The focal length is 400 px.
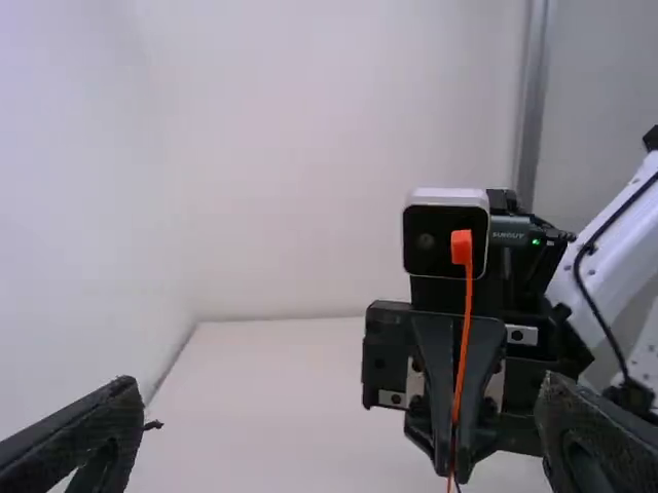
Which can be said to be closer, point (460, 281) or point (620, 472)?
point (620, 472)

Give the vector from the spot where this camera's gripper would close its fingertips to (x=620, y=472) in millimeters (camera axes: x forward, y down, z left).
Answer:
(-27, 4, -48)

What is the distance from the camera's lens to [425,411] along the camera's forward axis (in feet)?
0.65

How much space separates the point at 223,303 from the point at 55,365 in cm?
49.3

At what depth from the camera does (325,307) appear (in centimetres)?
102.8

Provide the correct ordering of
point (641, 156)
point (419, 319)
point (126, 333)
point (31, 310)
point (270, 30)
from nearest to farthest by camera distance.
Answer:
point (419, 319) < point (31, 310) < point (126, 333) < point (270, 30) < point (641, 156)

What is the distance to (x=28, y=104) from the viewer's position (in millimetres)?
533

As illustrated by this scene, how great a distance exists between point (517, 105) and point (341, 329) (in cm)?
63.7

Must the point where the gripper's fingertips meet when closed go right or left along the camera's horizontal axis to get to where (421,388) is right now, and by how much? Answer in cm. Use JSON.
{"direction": "right", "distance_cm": 4.2}

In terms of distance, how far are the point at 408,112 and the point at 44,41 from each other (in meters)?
0.65

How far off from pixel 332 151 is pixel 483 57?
371 mm

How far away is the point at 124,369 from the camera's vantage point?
713mm

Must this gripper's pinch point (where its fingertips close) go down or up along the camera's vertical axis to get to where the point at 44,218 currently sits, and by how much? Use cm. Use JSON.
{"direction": "up", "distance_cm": 7.9}

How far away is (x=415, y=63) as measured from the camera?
83.5cm

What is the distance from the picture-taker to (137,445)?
0.09m

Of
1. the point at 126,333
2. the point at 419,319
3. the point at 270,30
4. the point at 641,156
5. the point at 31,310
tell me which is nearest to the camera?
the point at 419,319

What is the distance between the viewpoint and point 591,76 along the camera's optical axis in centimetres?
82.4

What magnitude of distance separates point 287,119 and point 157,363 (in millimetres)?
588

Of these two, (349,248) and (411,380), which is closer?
(411,380)

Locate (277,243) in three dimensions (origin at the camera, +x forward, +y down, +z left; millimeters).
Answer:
(973, -16, 147)

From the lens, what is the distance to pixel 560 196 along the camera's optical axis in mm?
910

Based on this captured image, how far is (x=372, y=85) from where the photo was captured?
33.47 inches

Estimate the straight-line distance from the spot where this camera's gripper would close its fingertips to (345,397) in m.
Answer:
0.69

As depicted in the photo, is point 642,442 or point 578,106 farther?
point 578,106

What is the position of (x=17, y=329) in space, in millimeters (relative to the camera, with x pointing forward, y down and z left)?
(492, 98, 396)

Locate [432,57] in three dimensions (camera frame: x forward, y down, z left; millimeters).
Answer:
(830, -403, -196)

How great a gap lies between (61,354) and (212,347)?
1.247ft
